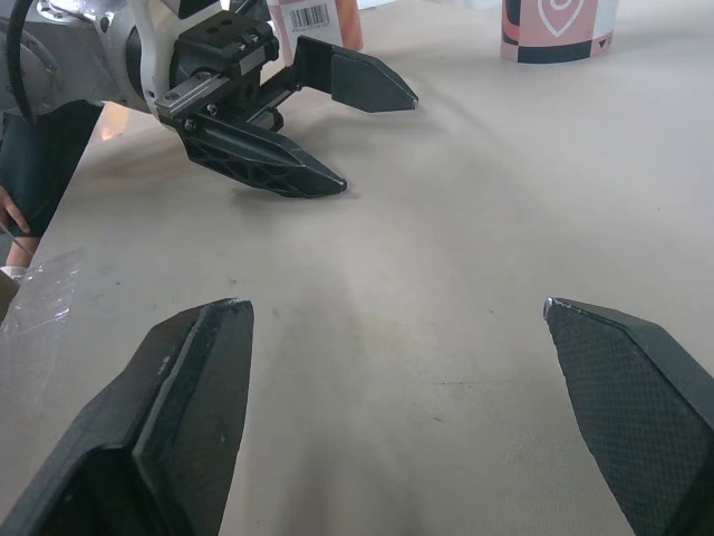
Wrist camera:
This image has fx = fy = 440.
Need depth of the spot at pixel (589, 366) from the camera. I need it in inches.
3 inches
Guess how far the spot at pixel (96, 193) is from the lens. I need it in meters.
0.23 meters
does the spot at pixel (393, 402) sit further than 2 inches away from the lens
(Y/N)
Y
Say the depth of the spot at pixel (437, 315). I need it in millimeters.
130 millimeters
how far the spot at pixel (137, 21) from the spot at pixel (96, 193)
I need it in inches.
4 inches
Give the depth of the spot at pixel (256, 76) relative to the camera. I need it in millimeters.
219 millimeters
